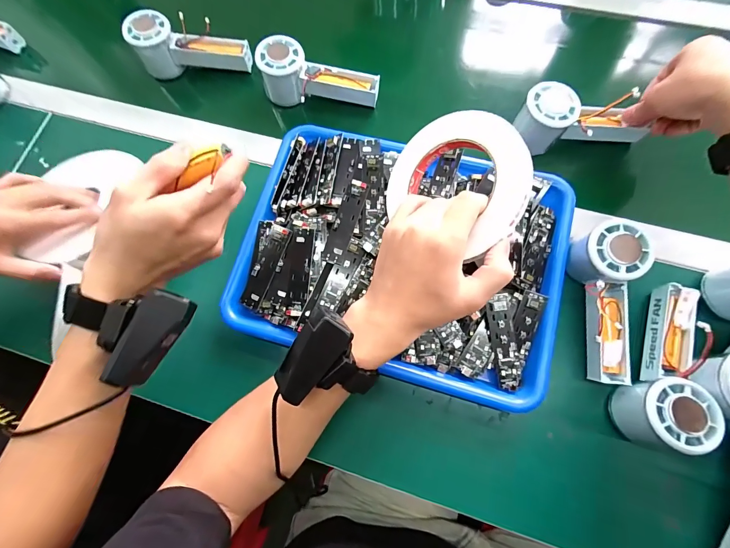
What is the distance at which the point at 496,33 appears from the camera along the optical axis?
3.301 ft

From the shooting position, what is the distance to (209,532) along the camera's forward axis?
0.249 meters

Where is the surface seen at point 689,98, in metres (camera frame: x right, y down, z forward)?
(0.279, -0.151, 0.297)

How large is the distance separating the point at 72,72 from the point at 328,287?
71.47 inches

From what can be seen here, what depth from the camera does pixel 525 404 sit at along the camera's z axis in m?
0.319

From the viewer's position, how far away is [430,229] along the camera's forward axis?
0.253 m

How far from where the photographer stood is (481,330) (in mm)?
345

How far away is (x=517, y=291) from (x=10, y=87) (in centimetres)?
73.8

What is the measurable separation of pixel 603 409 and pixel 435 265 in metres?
0.247

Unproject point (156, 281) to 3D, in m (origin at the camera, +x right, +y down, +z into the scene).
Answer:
(-0.166, 0.006, 0.275)

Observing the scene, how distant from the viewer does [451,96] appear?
3.512 feet

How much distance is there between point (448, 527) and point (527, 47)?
3.948ft

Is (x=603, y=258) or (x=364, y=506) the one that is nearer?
(x=603, y=258)

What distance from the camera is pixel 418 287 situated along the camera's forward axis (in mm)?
258

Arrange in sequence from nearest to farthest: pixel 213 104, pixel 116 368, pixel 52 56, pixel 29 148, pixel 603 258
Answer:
pixel 116 368 < pixel 603 258 < pixel 29 148 < pixel 213 104 < pixel 52 56

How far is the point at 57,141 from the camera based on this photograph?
1.576ft

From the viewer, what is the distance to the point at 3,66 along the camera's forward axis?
52.3 cm

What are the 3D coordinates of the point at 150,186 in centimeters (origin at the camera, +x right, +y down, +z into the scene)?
(-14.9, -6.1, 24.0)

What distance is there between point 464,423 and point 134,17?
0.623m

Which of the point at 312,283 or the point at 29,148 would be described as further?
the point at 29,148

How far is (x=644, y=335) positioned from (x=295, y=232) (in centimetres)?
36.7

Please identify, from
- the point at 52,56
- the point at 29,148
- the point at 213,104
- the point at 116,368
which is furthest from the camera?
the point at 52,56
